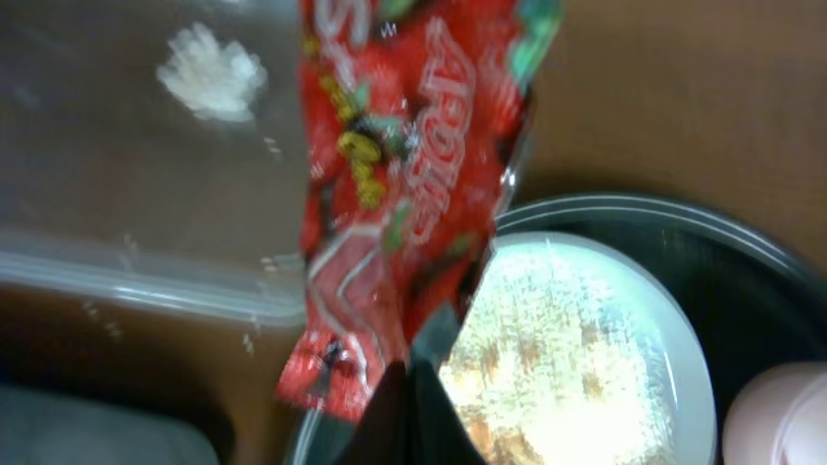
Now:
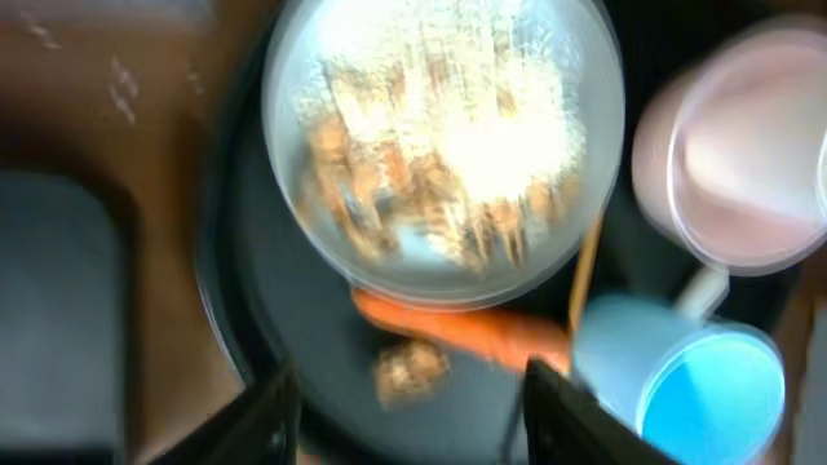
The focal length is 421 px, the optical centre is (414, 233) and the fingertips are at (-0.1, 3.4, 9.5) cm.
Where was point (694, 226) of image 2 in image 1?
out of view
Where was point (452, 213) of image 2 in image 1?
out of view
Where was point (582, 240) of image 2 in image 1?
out of view
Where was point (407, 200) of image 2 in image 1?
out of view
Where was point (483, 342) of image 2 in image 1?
out of view
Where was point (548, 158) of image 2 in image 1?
[632, 439]
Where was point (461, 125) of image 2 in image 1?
[547, 404]
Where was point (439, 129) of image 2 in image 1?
[527, 406]
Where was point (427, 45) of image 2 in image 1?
[520, 328]
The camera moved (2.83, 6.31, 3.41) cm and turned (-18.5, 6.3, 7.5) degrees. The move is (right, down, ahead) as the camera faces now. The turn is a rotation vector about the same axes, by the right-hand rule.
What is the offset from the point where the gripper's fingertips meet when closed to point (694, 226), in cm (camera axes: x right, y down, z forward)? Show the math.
Same point in image 1: out of view, so can't triangulate
Depth ≈ 25.8 cm
Right of the camera ≈ 17.4 cm
Down from the camera ≈ -0.4 cm
Offset = (right, down, depth) - fingertips = (17.4, -0.4, 25.8) - (-0.1, 3.4, 9.5) = (17.5, -3.8, 16.3) cm
Between the fingers? no
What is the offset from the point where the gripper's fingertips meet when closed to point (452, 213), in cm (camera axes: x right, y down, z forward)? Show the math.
Same point in image 1: out of view, so can't triangulate
Depth ≈ 23.2 cm
Right of the camera = (x - centre x) × depth / focal length = (452 - 414) × 23.2 / 421 = 2.1 cm
Down from the camera = (y - centre y) × depth / focal length = (213 - 233) × 23.2 / 421 = -1.1 cm
Offset = (right, down, depth) - fingertips = (2.1, -1.1, 23.2) - (-0.1, 3.4, 9.5) = (2.2, -4.5, 13.7) cm
Between the fingers? no
